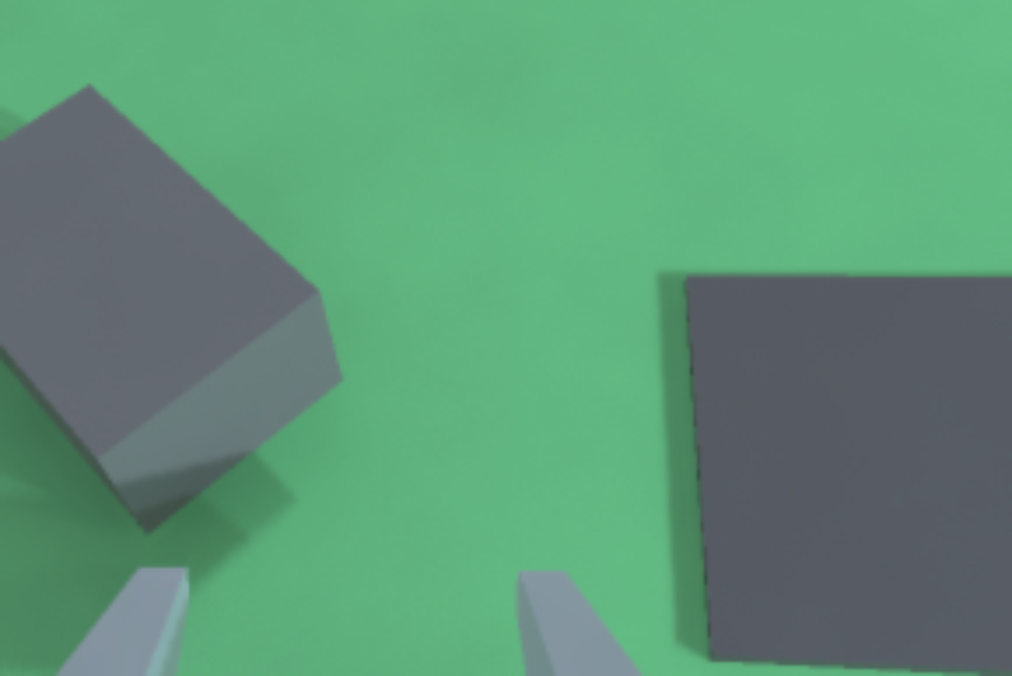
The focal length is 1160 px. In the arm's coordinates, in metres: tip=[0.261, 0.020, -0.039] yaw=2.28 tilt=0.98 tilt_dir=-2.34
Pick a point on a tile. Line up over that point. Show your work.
Tile: pixel (940, 481)
Going straight down, the gripper lands at: (377, 658)
Offset right in the image ~ 0.095 m
Offset up in the image ~ 0.026 m
Image right, in the arm's axes = (cos(yaw), sin(yaw)) = (cos(2.28), sin(2.28)) = (-0.651, 0.759)
Image up, in the arm's axes = (-sin(yaw), cos(yaw)) = (-0.759, -0.651)
Move = offset right * image right + offset up * image up = 0.095 * (-0.651, 0.759) + 0.026 * (-0.759, -0.651) = (-0.082, 0.055) m
New position = tip + move = (0.261, 0.020) + (-0.082, 0.055) = (0.179, 0.075) m
Distance to move = sqrt((-0.082)**2 + 0.055**2) = 0.099 m
Lined up to begin with (within 0.02 m)? 0.099 >= 0.02, so no
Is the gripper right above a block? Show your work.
Block: pixel (124, 302)
Going straight down, the gripper lands at: (377, 658)
Offset right in the image ~ -0.042 m
Offset up in the image ~ 0.056 m
Image right, in the arm's axes = (cos(yaw), sin(yaw)) = (cos(2.28), sin(2.28)) = (-0.651, 0.759)
Image up, in the arm's axes = (-sin(yaw), cos(yaw)) = (-0.759, -0.651)
Move = offset right * image right + offset up * image up = -0.042 * (-0.651, 0.759) + 0.056 * (-0.759, -0.651) = (-0.015, -0.068) m
New position = tip + move = (0.261, 0.020) + (-0.015, -0.068) = (0.246, -0.048) m
Distance to move = sqrt((-0.015)**2 + (-0.068)**2) = 0.070 m
Lined up (within 0.02 m)? 0.070 >= 0.02, so no
